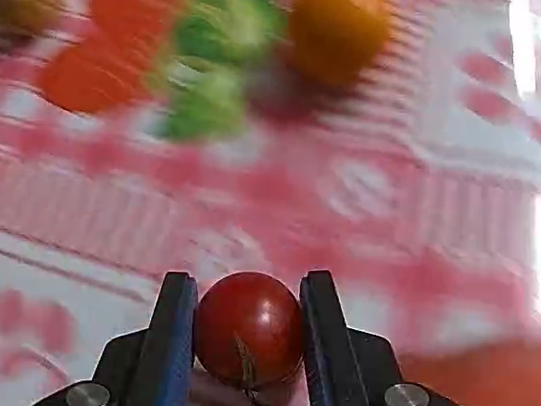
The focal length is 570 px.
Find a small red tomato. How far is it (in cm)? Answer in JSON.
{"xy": [250, 329], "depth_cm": 10.6}
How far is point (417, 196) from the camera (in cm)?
15.0
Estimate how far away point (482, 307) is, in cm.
13.0
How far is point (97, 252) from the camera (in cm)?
15.3
